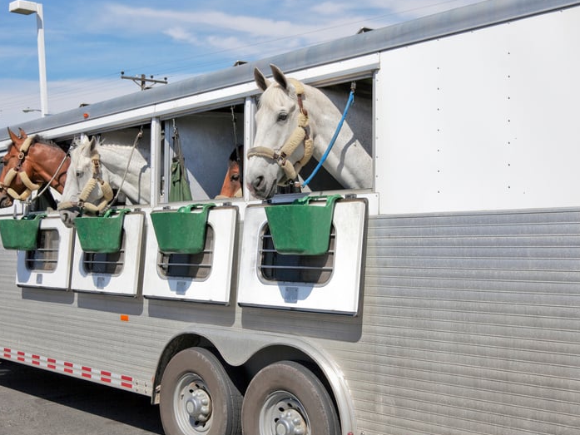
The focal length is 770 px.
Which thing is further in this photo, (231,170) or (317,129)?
(231,170)

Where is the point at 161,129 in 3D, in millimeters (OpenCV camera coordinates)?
(-1158, -796, 7005)

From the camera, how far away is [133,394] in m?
9.28

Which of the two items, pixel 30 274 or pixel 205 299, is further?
pixel 30 274

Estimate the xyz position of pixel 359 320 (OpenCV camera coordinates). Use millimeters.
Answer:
(448, 670, 5018)

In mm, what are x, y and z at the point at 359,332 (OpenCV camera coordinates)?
(448, 746, 5016)

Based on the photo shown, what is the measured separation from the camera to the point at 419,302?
4.70 metres

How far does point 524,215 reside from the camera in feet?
13.9

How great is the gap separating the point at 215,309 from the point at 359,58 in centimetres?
223

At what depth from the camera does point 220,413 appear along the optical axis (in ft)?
19.4

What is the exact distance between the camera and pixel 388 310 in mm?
4862

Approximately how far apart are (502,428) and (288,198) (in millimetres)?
2184

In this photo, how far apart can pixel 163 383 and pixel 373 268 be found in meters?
2.41

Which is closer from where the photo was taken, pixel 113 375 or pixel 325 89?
pixel 325 89

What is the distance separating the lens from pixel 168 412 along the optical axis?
6380mm

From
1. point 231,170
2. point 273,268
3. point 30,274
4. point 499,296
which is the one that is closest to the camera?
point 499,296

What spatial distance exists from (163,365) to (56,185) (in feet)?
8.71

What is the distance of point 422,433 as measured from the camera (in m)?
4.63

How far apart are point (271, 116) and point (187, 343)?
2160mm

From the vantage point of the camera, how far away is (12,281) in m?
8.54

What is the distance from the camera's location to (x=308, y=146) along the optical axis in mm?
5558

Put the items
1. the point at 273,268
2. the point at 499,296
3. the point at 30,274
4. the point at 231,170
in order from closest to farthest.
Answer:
the point at 499,296
the point at 273,268
the point at 231,170
the point at 30,274

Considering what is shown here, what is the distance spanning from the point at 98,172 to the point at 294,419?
3.31 meters
